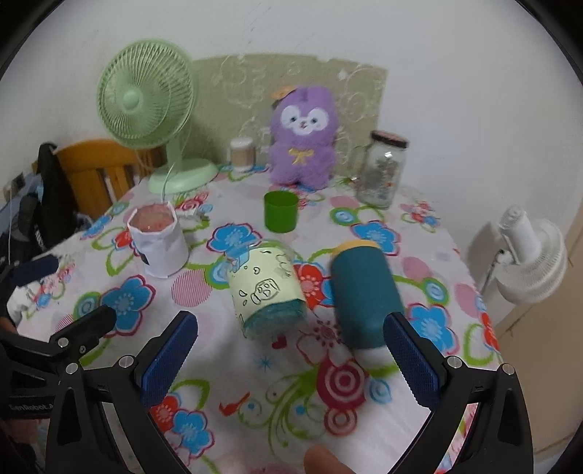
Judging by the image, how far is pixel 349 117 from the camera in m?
0.429

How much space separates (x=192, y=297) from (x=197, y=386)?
104mm

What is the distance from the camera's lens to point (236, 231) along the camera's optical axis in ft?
1.075

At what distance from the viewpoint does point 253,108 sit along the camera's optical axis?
0.441 meters

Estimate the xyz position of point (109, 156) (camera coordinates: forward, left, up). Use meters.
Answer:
(0.486, 0.562, 0.290)

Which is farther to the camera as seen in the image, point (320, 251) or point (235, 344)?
point (320, 251)

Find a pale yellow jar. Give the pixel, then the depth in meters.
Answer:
(265,287), 0.173 meters

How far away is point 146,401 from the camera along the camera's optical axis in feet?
0.178

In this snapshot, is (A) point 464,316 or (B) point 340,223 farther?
(B) point 340,223

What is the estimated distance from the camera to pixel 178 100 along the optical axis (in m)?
0.277

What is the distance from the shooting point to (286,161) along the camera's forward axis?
16.23 inches

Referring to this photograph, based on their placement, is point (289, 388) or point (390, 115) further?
point (390, 115)

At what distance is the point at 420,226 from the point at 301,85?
38.8 cm

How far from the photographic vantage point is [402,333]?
89 millimetres

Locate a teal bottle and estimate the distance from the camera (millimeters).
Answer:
(364,295), 191 millimeters

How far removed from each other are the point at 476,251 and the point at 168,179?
0.957 metres

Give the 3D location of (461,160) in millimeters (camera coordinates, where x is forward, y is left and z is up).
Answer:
(431, -455, 236)

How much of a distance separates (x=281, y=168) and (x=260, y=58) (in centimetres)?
27.3

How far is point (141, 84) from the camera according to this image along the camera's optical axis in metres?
0.228
